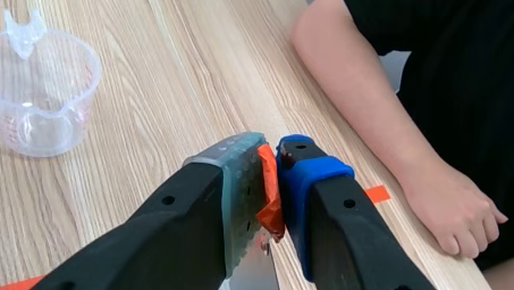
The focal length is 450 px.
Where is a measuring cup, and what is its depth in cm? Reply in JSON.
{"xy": [20, 60], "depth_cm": 39.4}
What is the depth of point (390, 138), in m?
0.540
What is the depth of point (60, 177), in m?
0.400
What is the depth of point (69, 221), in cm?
38.2
